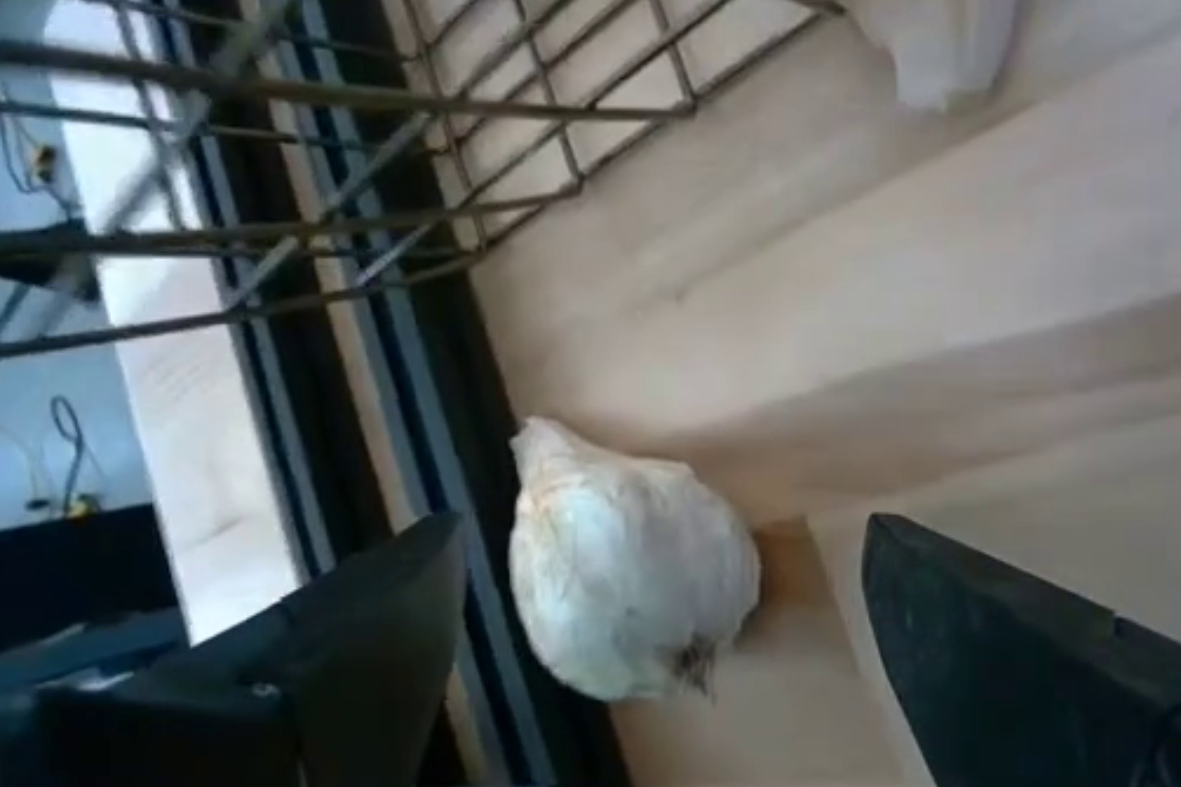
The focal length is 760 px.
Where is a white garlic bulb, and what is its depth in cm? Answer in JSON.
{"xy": [630, 548], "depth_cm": 11.6}
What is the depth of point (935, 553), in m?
0.09
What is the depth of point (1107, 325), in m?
0.10
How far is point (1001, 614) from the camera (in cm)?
7.2
